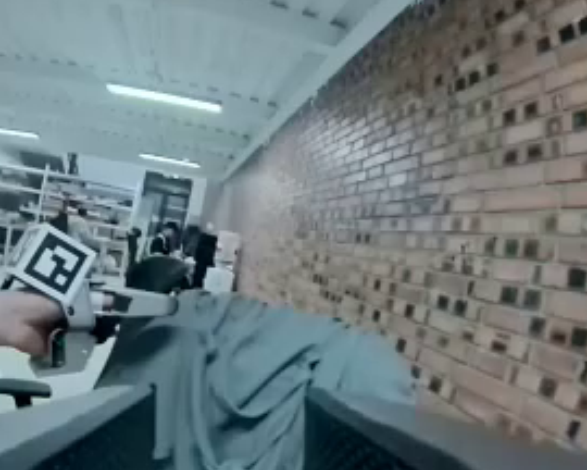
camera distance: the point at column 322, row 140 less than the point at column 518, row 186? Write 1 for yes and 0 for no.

0

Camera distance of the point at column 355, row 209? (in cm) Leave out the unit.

161

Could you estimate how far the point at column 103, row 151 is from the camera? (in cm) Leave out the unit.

391

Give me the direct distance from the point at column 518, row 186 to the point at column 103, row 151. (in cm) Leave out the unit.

457

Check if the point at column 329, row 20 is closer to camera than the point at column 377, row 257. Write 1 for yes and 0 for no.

0

